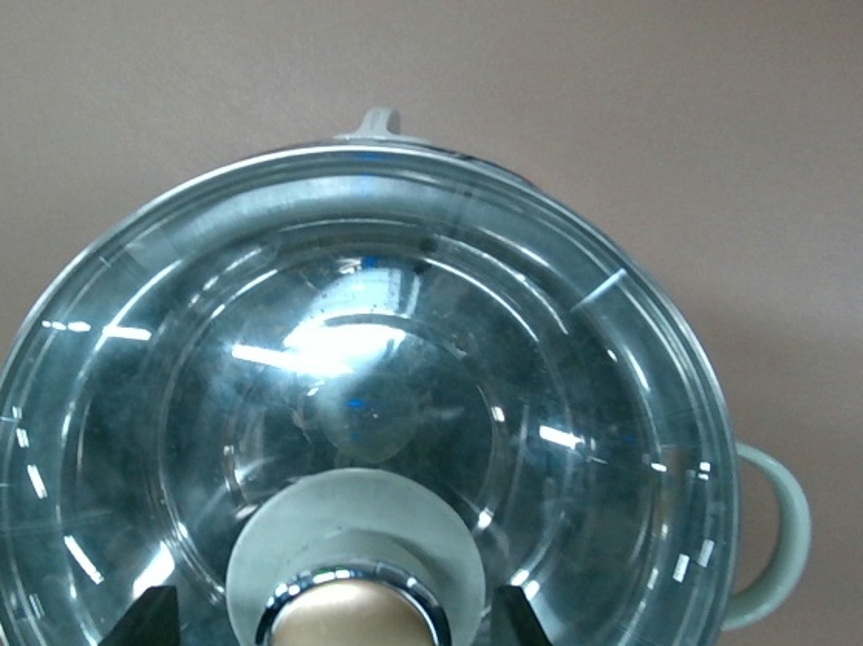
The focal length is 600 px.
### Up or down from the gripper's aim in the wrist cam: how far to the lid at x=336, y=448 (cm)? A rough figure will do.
3 up

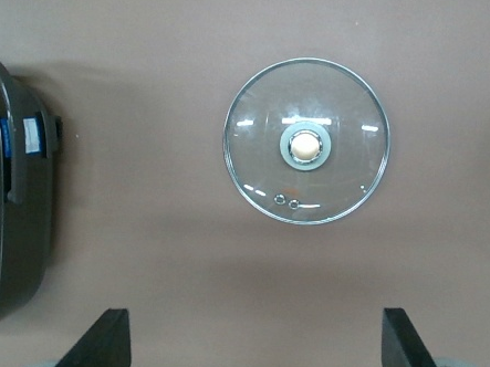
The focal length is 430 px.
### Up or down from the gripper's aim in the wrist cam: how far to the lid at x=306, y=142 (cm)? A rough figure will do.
4 up

